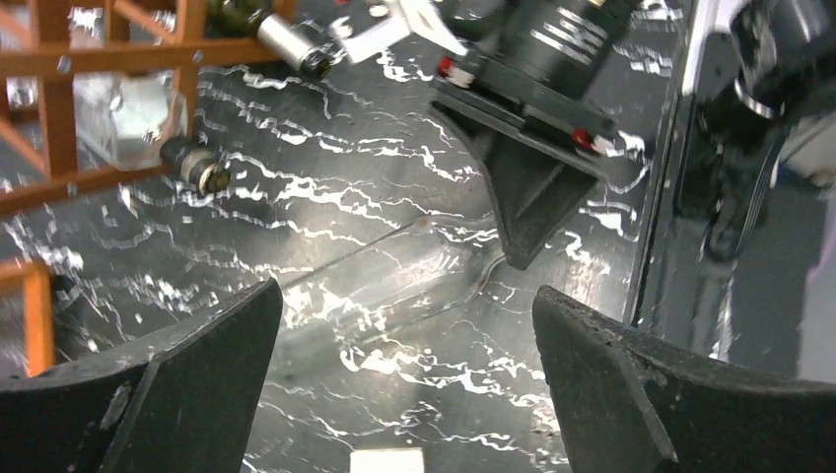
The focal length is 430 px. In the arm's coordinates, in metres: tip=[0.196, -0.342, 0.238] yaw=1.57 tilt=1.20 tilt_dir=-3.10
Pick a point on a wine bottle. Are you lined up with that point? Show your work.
Wine bottle: pixel (416, 273)
Spot straight below the gripper: (437, 343)
Error right in the image ≈ -0.017 m
Error up in the image ≈ 0.061 m
Image right, in the arm's axes = (cos(yaw), sin(yaw)) = (cos(1.57), sin(1.57)) = (0.001, 1.000)
Image up, in the arm's axes = (-sin(yaw), cos(yaw)) = (-1.000, 0.001)
Move = error right × image right + error up × image up = -0.017 × (0.001, 1.000) + 0.061 × (-1.000, 0.001) = (-0.061, -0.017) m
New position = tip + move = (0.196, -0.342) + (-0.061, -0.017) = (0.135, -0.359) m
Distance to move = √((-0.061)² + (-0.017)²) = 0.063 m
Lined up (within 0.02 m)? 0.063 ≥ 0.02, so no
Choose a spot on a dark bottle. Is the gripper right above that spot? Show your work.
Dark bottle: pixel (242, 20)
Spot straight below the gripper: (437, 343)
Error right in the image ≈ -0.171 m
Error up in the image ≈ 0.290 m
Image right, in the arm's axes = (cos(yaw), sin(yaw)) = (cos(1.57), sin(1.57)) = (0.001, 1.000)
Image up, in the arm's axes = (-sin(yaw), cos(yaw)) = (-1.000, 0.001)
Move = error right × image right + error up × image up = -0.171 × (0.001, 1.000) + 0.290 × (-1.000, 0.001) = (-0.290, -0.171) m
New position = tip + move = (0.196, -0.342) + (-0.290, -0.171) = (-0.094, -0.513) m
Distance to move = √((-0.290)² + (-0.171)²) = 0.337 m
Lined up (within 0.02 m)? 0.337 ≥ 0.02, so no
